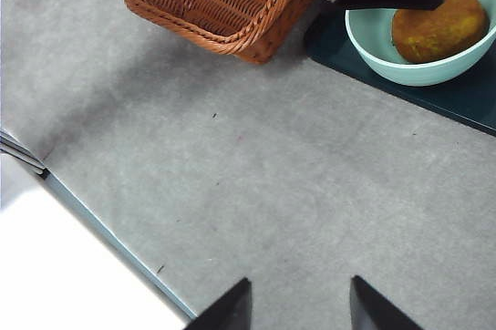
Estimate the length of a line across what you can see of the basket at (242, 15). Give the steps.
True size: about 15.2 cm
Opposite edges: (145, 19), (297, 19)
Size in the image = 297 - 145 = 152 px
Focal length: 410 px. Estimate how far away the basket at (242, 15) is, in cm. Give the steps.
Depth = focal length * true size / size in the image = 410 * 15.2 / 152 = 41.0 cm
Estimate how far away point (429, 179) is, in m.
0.323
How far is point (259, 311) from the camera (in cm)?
32.6
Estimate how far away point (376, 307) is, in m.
0.100
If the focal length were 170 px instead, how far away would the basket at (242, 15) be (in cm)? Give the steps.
Depth = focal length * true size / size in the image = 170 * 15.2 / 152 = 17.0 cm
